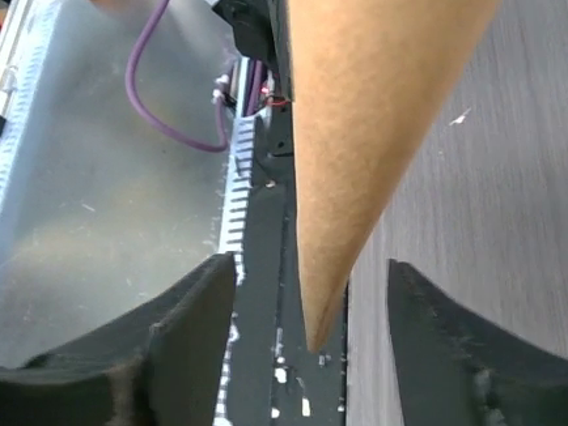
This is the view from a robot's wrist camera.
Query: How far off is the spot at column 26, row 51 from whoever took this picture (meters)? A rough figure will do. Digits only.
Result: 0.78
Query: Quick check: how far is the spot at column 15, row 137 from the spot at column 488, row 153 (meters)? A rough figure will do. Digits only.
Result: 0.61
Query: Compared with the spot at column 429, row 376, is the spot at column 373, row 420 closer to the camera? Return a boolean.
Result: False
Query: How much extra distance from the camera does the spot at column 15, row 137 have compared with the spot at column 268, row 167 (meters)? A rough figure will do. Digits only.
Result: 0.21
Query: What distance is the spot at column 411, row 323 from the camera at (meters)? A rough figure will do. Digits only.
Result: 0.10
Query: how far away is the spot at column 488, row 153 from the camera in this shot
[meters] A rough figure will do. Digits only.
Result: 0.41
